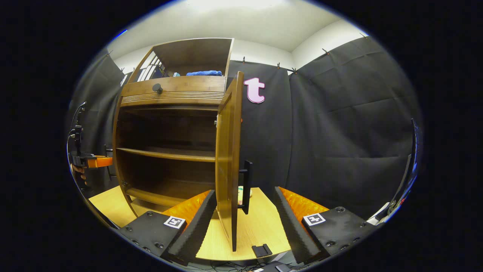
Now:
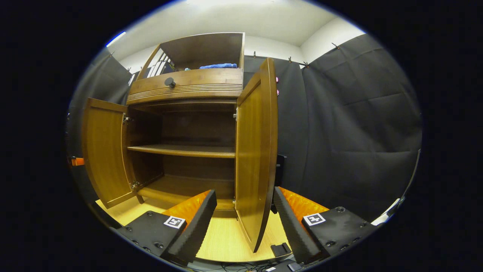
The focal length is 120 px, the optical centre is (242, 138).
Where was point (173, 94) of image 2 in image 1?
[160, 100]
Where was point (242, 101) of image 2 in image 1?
[221, 109]
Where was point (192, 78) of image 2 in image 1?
[178, 85]
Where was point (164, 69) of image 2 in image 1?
[154, 74]
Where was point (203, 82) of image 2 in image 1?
[188, 89]
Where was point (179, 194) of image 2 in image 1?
[165, 195]
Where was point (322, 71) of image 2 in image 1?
[309, 77]
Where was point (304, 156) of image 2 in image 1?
[287, 161]
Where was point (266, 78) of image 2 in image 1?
[234, 91]
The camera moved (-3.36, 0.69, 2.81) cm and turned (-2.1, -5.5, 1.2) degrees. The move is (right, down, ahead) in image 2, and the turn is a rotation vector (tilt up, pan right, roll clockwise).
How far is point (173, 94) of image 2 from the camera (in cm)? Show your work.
Match in image 1: (160, 100)
Lens distortion: too large to triangulate
Estimated depth ≈ 38.6 cm
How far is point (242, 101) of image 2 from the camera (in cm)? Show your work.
Match in image 1: (221, 109)
Lens distortion: too large to triangulate
Estimated depth ≈ 33.3 cm
